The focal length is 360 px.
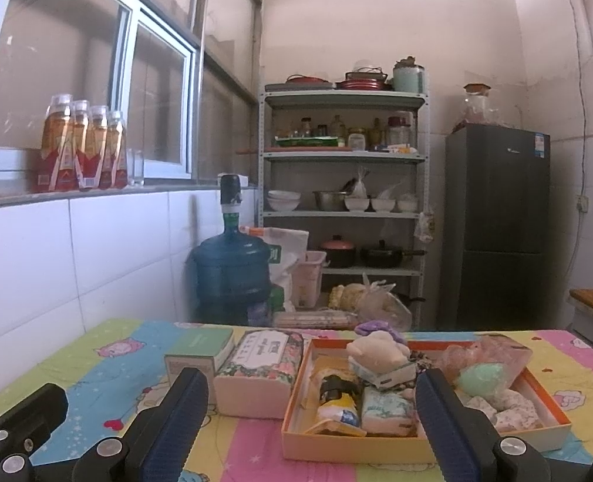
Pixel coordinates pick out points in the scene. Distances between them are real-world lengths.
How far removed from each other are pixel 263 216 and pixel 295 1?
168.2 centimetres

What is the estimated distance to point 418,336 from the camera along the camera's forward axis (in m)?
0.59

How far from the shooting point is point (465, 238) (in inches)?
73.61

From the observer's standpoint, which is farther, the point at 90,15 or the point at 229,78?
the point at 229,78

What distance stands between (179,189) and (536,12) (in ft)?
8.83

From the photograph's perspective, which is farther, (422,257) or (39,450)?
(422,257)

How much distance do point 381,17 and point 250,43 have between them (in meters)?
0.96

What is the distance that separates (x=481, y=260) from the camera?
1.86m

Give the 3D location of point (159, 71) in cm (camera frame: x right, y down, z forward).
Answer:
(-48.6, -60.7, 112.0)

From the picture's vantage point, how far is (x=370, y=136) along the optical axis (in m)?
2.34

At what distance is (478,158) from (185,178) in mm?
1505

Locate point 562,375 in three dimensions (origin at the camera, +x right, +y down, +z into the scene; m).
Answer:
(0.392, 0.189, 0.399)

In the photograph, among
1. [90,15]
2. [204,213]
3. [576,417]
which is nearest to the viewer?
[576,417]

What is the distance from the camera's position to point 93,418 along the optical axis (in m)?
0.35

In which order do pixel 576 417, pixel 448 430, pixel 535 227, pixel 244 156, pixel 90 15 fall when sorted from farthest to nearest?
pixel 244 156, pixel 535 227, pixel 90 15, pixel 576 417, pixel 448 430

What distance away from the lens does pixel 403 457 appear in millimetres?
280

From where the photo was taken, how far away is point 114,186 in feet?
2.44

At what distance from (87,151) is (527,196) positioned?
205.5cm

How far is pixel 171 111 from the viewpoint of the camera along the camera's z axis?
124.6 centimetres

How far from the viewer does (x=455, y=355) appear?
40.3 centimetres

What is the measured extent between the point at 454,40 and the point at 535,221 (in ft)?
4.80

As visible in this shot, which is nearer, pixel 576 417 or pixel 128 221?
pixel 576 417

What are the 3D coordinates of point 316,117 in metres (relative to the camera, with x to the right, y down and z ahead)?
(0.126, -0.846, 2.375)
